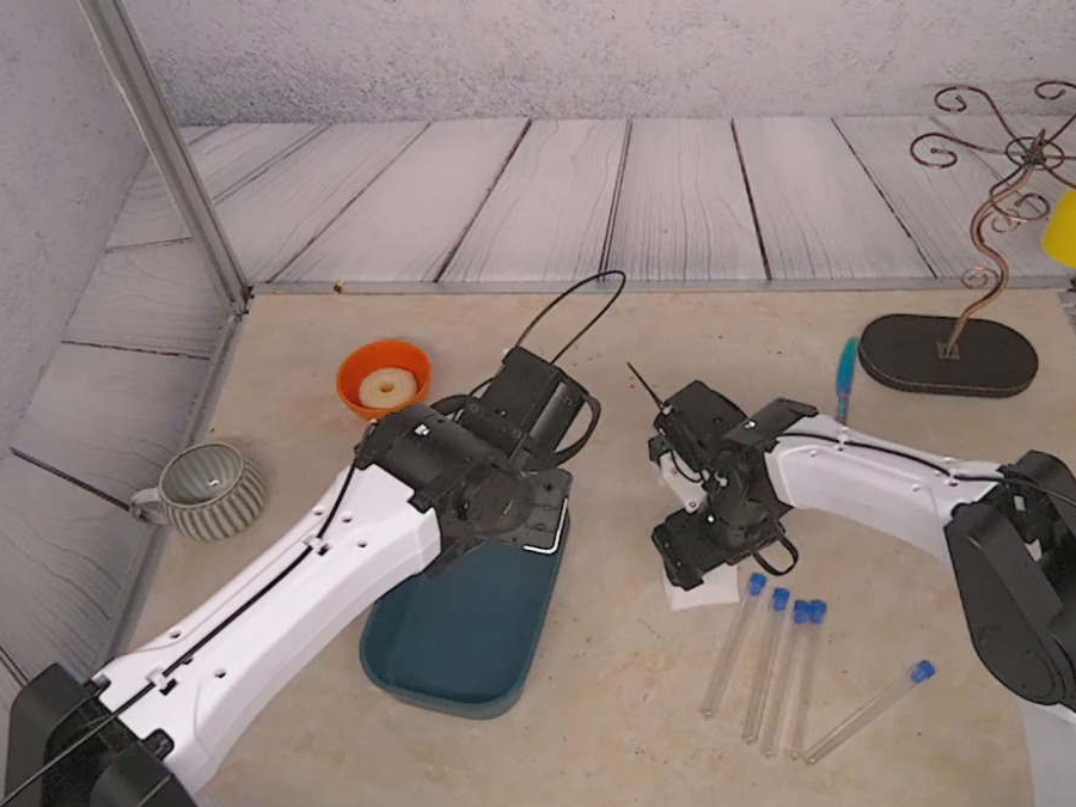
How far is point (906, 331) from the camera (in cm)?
116.6
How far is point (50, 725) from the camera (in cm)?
41.2
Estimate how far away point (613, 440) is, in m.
1.079
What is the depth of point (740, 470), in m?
0.712
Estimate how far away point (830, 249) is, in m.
1.230
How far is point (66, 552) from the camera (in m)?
0.890
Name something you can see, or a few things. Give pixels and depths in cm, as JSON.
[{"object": "black metal cup stand", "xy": [1031, 163], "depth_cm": 91.9}]
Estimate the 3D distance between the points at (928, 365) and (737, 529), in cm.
44.5
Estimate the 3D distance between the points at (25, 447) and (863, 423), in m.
0.880
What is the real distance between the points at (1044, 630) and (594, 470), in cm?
60.0
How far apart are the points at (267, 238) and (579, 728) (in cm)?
75.6
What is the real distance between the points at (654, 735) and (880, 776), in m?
0.209
